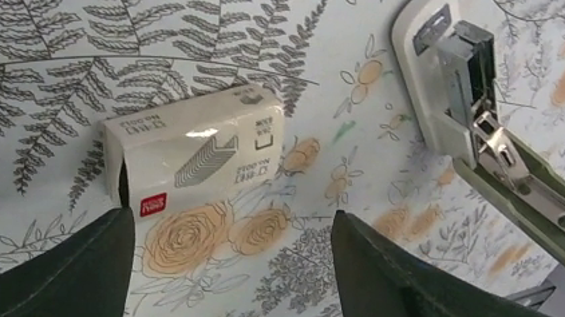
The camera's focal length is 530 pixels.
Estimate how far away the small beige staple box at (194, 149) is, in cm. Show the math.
Actual span ≈ 3.3 cm
Edge pixels: (182, 100), (208, 201)
Span in pixels = sqrt((208 - 182)^2 + (201 - 100)^2) = 104 px
Distance = focal length * actual span / span in pixels = 530 * 3.3 / 104 = 16.8 cm
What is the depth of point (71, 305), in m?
0.094
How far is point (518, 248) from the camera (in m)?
0.507
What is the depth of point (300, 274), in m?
0.278
